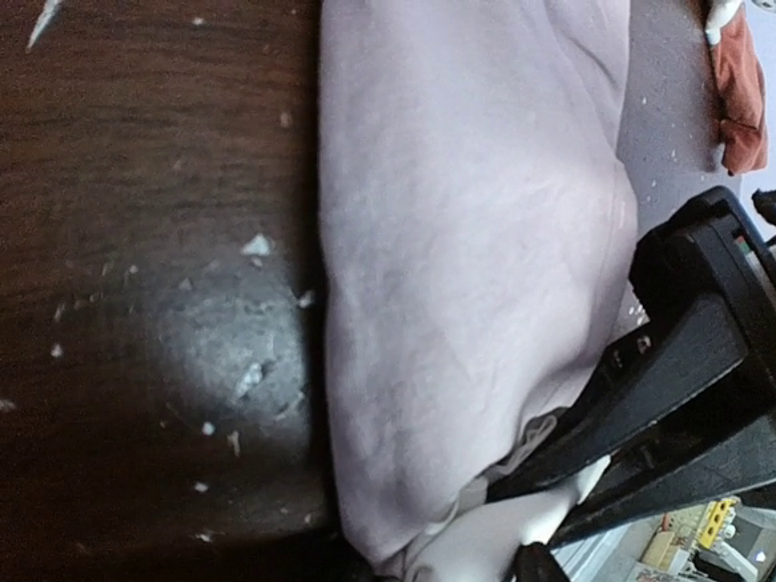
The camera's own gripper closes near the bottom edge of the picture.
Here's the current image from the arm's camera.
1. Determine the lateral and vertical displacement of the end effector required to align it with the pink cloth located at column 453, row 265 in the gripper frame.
right 0.001 m and up 0.065 m
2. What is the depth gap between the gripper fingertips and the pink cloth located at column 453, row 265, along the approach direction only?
about 0.011 m
